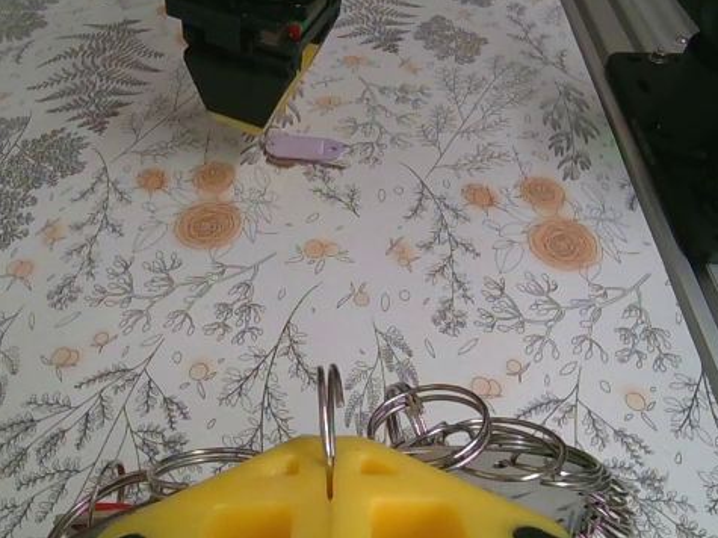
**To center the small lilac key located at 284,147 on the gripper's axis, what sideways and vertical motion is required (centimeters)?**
It's 2.5 cm to the left and 3.6 cm down in the gripper's frame.

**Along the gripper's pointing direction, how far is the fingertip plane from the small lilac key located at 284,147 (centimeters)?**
Around 30.6 cm forward.

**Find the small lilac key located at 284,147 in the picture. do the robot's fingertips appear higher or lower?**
In the picture, the robot's fingertips appear lower than the small lilac key located at 284,147.

